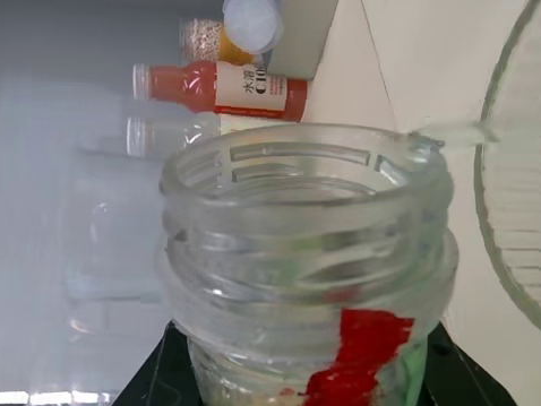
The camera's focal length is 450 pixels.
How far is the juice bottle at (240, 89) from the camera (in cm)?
50.4
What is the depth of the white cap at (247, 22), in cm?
42.7
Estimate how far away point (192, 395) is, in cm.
6.2
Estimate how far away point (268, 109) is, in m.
0.497
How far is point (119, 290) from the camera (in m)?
0.414
